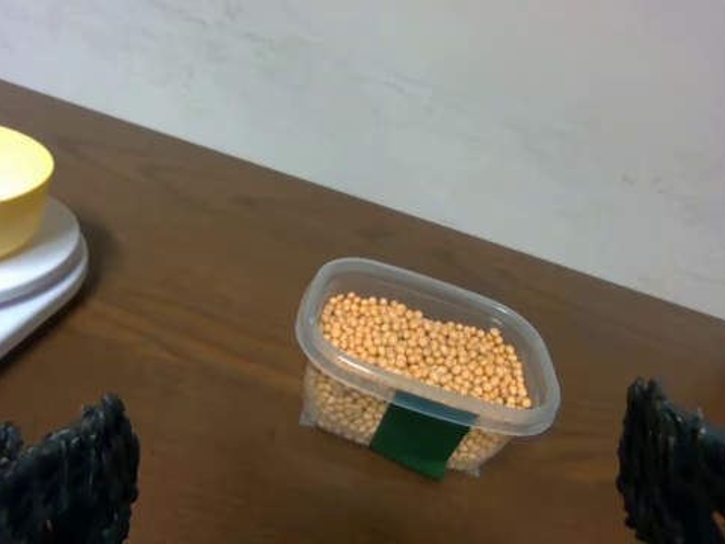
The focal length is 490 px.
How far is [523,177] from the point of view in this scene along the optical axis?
1.947 ft

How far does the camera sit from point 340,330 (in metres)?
0.31

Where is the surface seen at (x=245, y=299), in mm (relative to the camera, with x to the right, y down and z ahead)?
(-92, 22, 387)

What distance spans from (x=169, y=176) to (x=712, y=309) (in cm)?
71.6

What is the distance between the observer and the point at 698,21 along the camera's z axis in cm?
50.3

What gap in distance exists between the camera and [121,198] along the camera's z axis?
0.46 m

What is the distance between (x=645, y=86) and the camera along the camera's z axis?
0.53m

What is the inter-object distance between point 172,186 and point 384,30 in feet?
0.92

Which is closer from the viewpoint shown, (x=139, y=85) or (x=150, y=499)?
(x=150, y=499)

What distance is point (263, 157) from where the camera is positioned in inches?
23.97

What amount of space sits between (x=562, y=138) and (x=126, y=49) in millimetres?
515

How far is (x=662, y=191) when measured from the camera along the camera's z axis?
1.930 feet

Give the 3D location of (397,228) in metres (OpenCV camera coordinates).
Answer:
(0.042, -0.051, 0.576)

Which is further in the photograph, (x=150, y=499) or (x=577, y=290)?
(x=577, y=290)

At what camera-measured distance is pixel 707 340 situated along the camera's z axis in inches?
22.68

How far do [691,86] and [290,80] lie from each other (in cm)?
44.6

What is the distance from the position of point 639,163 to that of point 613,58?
129 millimetres

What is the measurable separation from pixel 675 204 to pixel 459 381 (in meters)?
0.47

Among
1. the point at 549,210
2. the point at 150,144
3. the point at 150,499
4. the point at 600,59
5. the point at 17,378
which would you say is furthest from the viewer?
the point at 549,210

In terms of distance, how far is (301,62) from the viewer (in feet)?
1.80

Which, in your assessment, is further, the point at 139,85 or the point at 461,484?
the point at 139,85

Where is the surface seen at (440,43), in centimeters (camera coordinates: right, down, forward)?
(8.5, -24.9, 52.8)

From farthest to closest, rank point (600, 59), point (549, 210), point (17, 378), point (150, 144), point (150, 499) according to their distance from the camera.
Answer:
point (549, 210) → point (150, 144) → point (600, 59) → point (17, 378) → point (150, 499)
